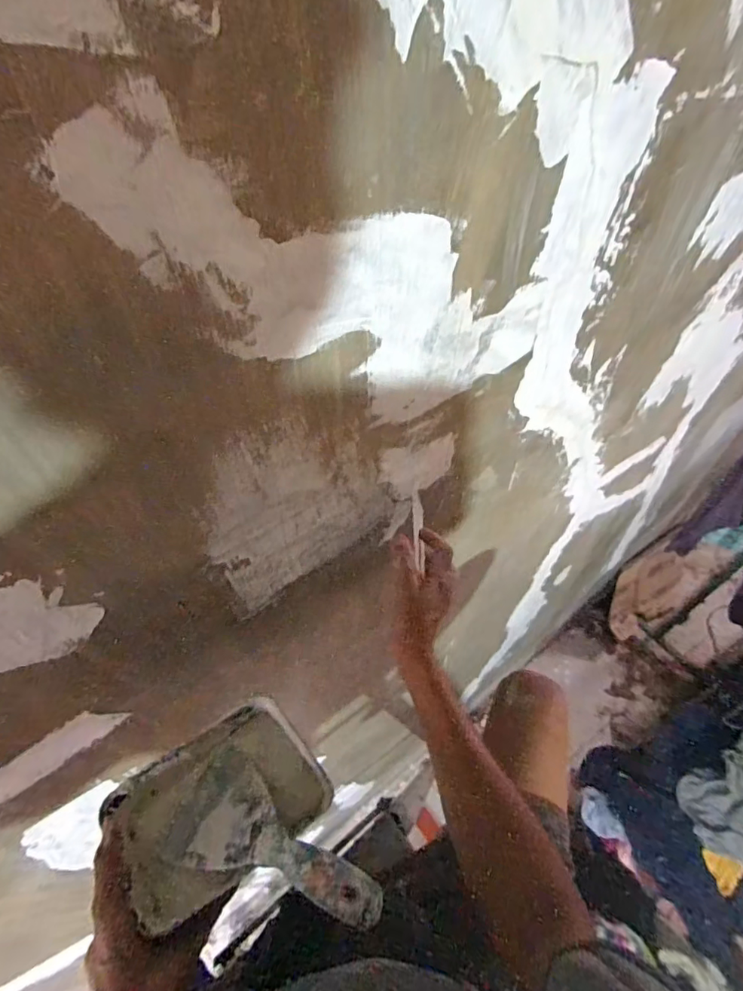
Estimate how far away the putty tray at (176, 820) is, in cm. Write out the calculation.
Edges: (131, 909), (326, 773)
Actual size across the view ≈ 20.8 cm
Apparent size = √((326 - 131)² + (909 - 773)²) = 238 px
Focal length ≈ 510 px
Distance = focal length × actual size / apparent size = 510 × 20.8 / 238 = 44.6 cm
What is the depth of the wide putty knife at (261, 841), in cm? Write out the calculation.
Edges: (171, 818), (382, 891)
Actual size across the view ≈ 17.7 cm
Apparent size = √((382 - 171)² + (891 - 818)²) = 223 px
Distance = focal length × actual size / apparent size = 510 × 17.7 / 223 = 40.5 cm
